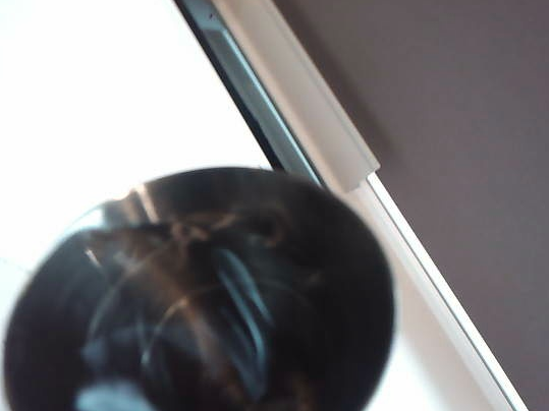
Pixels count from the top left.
### camera distance: point 433,125 less than point 20,232? (yes/no)
No.

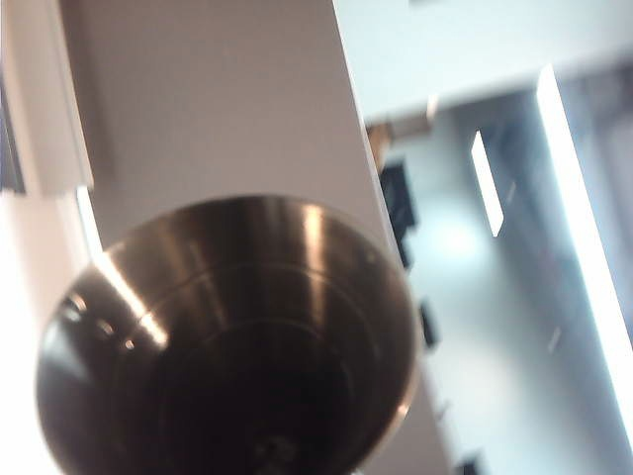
### camera distance: point 556,402 less than point 26,452? (yes/no)
No.

